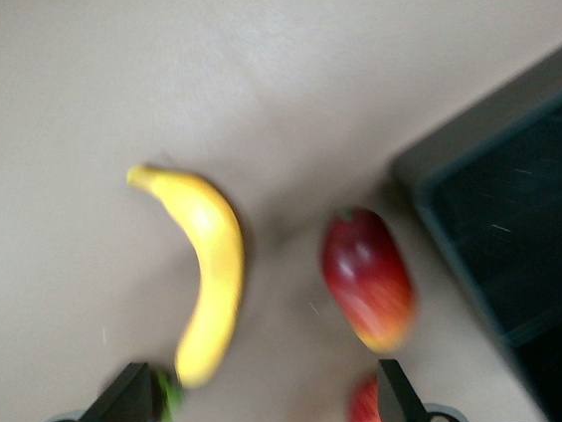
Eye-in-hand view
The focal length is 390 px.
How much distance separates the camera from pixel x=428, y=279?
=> 338 mm.
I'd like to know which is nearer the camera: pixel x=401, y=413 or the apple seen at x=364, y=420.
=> Pixel x=401, y=413.
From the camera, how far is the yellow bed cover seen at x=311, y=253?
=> I can't spot any yellow bed cover.
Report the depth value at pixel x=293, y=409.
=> 374 mm.
